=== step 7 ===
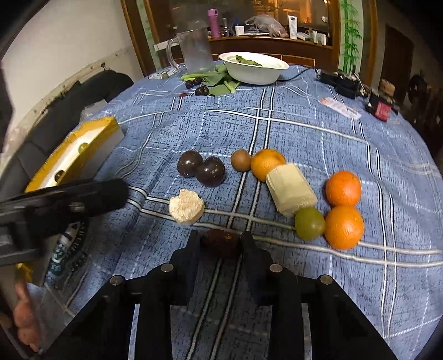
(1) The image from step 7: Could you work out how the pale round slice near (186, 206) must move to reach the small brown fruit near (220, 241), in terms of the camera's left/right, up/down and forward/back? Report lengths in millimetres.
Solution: 28 mm right, then 22 mm down, then 24 mm back
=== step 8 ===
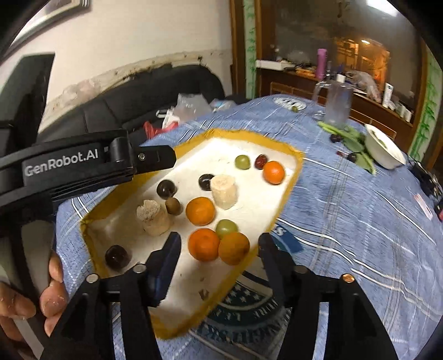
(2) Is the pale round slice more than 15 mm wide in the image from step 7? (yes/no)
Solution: yes
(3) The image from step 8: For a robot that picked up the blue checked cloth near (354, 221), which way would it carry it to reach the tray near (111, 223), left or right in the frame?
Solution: left
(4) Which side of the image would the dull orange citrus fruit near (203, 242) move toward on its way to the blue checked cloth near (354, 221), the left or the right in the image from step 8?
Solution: right
